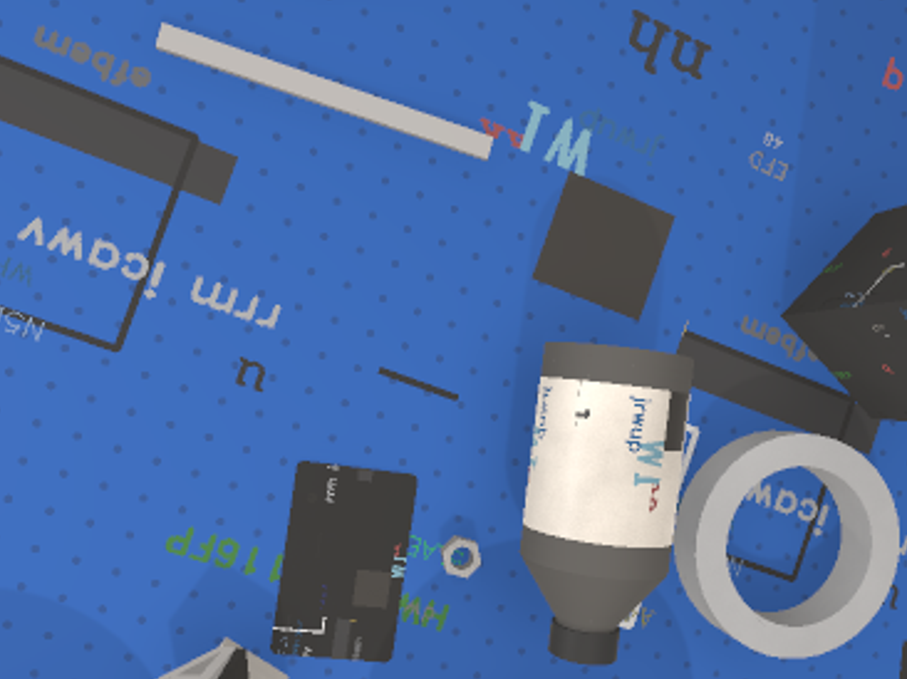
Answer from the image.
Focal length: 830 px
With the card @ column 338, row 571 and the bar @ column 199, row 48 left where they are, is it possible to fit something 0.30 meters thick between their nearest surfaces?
No

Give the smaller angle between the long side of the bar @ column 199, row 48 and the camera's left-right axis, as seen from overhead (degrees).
Approximately 16 degrees

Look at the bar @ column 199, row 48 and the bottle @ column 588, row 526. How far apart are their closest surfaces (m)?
Approximately 0.09 meters

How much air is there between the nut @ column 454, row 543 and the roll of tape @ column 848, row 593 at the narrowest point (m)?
Approximately 0.10 meters

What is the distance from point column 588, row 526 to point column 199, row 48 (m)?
Approximately 0.26 meters

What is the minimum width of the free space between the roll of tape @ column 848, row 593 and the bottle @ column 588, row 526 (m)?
Approximately 0.02 meters

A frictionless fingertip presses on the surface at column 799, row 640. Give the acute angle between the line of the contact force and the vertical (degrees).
Approximately 1 degree

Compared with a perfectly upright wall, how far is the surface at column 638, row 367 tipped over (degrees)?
Approximately 85 degrees

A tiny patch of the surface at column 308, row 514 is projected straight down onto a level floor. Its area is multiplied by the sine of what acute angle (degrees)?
Approximately 90 degrees

